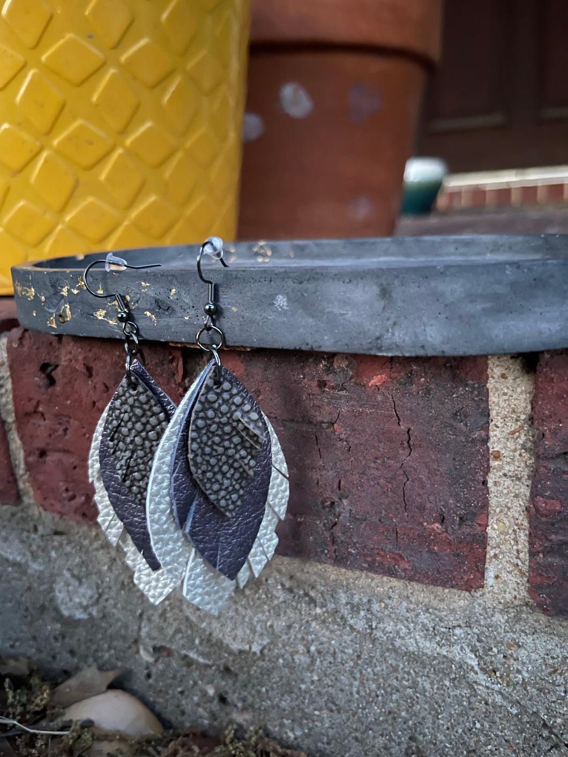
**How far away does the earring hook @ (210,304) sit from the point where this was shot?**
19.7 centimeters.

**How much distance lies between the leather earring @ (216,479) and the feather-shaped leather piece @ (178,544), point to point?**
1.6 centimeters.

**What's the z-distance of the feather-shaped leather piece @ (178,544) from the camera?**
19.8 centimeters.

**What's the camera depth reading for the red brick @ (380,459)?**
21.1 centimeters.

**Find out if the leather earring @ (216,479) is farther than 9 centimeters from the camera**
Yes.

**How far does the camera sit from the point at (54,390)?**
24.4 centimeters.

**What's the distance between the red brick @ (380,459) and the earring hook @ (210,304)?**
5.0 centimeters.

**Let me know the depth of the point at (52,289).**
21.8 centimeters.

